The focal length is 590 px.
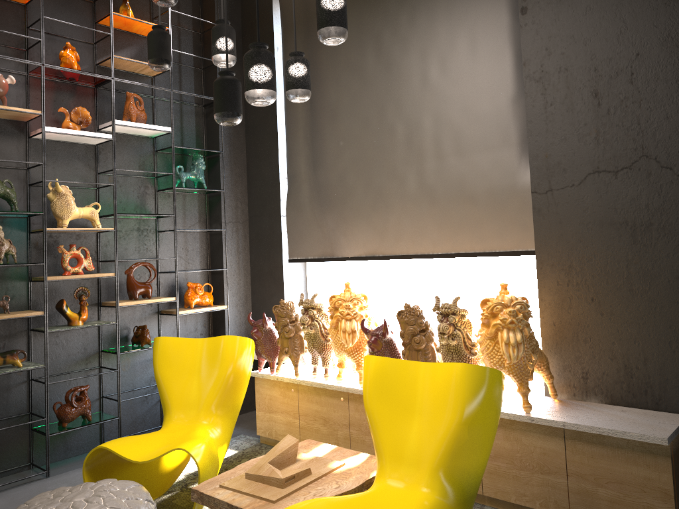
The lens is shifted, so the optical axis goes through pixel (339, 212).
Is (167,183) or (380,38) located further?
(167,183)

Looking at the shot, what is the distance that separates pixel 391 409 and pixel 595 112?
1874 millimetres

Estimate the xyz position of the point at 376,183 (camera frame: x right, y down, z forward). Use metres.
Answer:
(0.28, -0.21, 4.35)

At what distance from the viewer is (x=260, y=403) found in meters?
4.26

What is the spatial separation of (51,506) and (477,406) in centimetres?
181

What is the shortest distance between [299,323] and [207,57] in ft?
8.70

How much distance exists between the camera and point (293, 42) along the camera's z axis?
498cm

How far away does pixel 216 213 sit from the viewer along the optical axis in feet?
16.9

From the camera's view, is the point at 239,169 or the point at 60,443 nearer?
the point at 60,443

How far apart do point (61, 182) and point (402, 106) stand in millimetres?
2544

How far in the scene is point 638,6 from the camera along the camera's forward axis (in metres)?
2.98

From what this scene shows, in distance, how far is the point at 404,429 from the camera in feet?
8.35

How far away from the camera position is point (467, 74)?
12.7 ft

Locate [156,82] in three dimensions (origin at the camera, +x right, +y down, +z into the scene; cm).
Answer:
(-154, -109, 494)

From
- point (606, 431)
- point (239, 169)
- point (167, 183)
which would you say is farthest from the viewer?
point (239, 169)

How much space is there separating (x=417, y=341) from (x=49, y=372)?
264 centimetres

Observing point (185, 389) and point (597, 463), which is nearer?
point (597, 463)

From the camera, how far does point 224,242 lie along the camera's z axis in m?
5.11

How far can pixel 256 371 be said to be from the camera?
4287mm

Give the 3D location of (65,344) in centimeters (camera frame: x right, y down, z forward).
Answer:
(-197, 95, 422)

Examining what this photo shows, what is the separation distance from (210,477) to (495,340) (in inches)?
64.5

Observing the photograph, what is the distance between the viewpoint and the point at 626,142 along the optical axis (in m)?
3.00

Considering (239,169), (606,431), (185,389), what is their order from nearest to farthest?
(606,431)
(185,389)
(239,169)
